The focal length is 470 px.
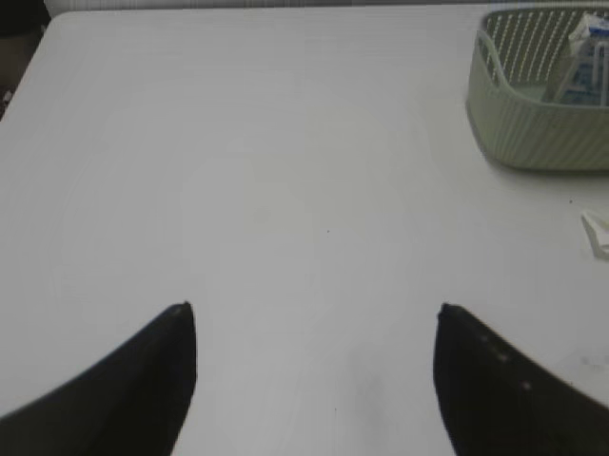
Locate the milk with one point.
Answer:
(582, 66)

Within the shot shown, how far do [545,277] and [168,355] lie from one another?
38.5 centimetres

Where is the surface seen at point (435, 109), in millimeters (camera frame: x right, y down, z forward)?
(148, -122, 541)

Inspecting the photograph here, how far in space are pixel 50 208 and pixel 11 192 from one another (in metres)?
0.047

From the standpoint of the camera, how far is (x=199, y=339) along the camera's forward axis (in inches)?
14.23

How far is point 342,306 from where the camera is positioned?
15.05 inches

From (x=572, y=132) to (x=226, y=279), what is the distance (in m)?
0.323

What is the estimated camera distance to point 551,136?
16.52 inches

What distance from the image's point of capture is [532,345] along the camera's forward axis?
366mm

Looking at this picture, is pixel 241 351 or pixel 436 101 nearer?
pixel 241 351

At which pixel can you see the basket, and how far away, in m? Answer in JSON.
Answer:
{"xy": [533, 133], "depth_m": 0.429}

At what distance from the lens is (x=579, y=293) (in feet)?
1.296

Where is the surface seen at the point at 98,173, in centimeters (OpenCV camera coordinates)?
(-20.8, -4.1, 46.7)

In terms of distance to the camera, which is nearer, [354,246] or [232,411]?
[232,411]

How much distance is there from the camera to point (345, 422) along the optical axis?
32.7cm

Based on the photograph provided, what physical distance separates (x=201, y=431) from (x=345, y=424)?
0.326 feet

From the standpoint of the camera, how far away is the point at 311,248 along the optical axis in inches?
16.44

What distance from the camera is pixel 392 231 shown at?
1.414ft

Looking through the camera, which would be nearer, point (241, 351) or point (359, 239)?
point (241, 351)
